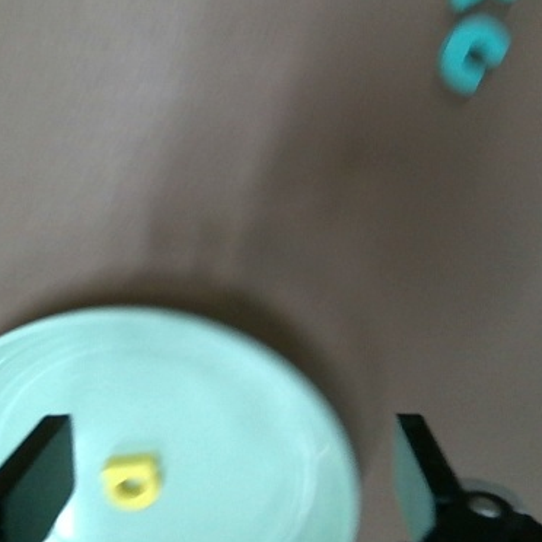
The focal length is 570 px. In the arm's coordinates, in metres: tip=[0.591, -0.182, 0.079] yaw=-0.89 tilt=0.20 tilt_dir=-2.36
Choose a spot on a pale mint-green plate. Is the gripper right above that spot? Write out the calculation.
Pale mint-green plate: at (168, 383)
Spot straight below the gripper: (243, 302)
Offset right in the picture: about -0.033 m
Offset up in the picture: about -0.033 m
Picture right, in the arm's axes = (cos(yaw), sin(yaw)) = (cos(-0.89), sin(-0.89)) = (0.629, -0.777)
Picture up, in the arm's axes = (-sin(yaw), cos(yaw)) = (0.777, 0.629)
Move = offset right * picture right + offset up * picture up = -0.033 * (0.629, -0.777) + (-0.033) * (0.777, 0.629) = (-0.046, 0.005) m
Goal = tip + move = (0.591, -0.182) + (-0.046, 0.005) = (0.545, -0.177) m
Length of the move = sqrt((-0.046)^2 + 0.005^2) = 0.046 m
Lined up (within 0.02 m)? 0.046 >= 0.02, so no
